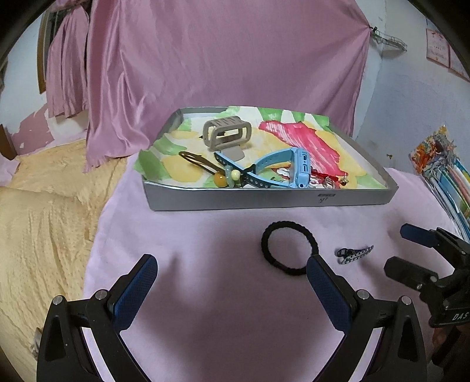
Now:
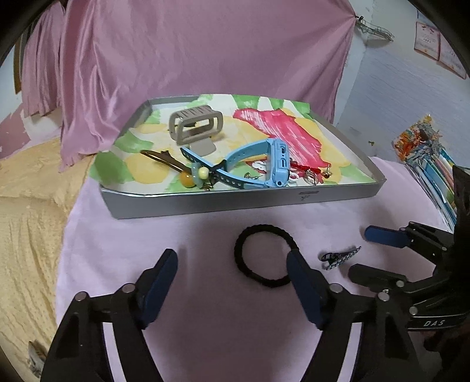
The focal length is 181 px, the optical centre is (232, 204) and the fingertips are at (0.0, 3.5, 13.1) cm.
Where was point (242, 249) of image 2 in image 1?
[268, 241]
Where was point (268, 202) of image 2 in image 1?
[291, 202]
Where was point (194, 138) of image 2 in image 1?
[225, 145]
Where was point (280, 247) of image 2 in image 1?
[301, 241]
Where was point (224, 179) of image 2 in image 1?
[253, 181]
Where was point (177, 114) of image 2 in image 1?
[210, 123]
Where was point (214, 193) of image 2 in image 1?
[246, 190]
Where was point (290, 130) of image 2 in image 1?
[310, 142]
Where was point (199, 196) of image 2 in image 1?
[233, 192]
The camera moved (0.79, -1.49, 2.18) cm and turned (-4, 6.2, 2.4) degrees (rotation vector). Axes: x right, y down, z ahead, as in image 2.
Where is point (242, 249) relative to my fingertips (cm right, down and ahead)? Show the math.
Match in image 1: (268, 241)
Lens distortion: small
With the camera's turn undone = (268, 241) rotated by (4, -6.2, -2.4) degrees = (249, 226)
Shift in y = 226 - 249 = -23 px
Pixels from centre = 226 - 204 = 22 px
Depth = (focal length * move down - pixels from centre * move ahead) / shift = (181 * (-1.49) - 22 * 2.18) / (-23) = (-269.69 - 47.96) / (-23) = -317.65 / (-23) = 13.8 cm
Right of the camera = (x - centre x) * depth / focal length = (242 - 232) * 13.8 / 181 = 0.8 cm
Down from the camera = (y - centre y) * depth / focal length = (249 - 204) * 13.8 / 181 = 3.4 cm
Offset = (right, down, depth) - fingertips = (0.8, 3.4, 13.8) - (0.0, 3.5, 13.1) = (0.8, -0.1, 0.7) cm
Would closing now pinch that exact spot? maybe
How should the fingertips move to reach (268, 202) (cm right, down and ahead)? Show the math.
Match in image 1: (291, 202)
Lens distortion: small
With the camera's turn undone = (291, 202) rotated by (4, -6.2, -2.4) degrees = (270, 188)
Shift in y = 188 - 202 = -14 px
Pixels from centre = 188 - 204 = -16 px
Depth = (focal length * move down - pixels from centre * move ahead) / shift = (181 * (-1.49) - (-16) * 2.18) / (-14) = (-269.69 - (-34.88)) / (-14) = -234.81 / (-14) = 16.8 cm
Right of the camera = (x - centre x) * depth / focal length = (268 - 232) * 16.8 / 181 = 3.3 cm
Down from the camera = (y - centre y) * depth / focal length = (202 - 204) * 16.8 / 181 = -0.2 cm
Offset = (right, down, depth) - fingertips = (3.3, -0.2, 16.8) - (0.0, 3.5, 13.1) = (3.3, -3.7, 3.7) cm
Would closing now pinch that exact spot? no
